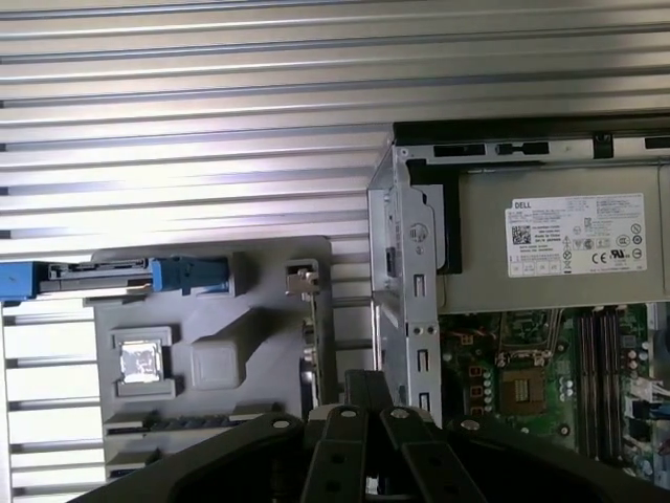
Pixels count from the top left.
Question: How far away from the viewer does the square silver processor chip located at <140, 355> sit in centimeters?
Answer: The square silver processor chip located at <140, 355> appears at a camera distance of 36.0 cm.

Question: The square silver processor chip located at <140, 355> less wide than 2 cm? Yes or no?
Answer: No.

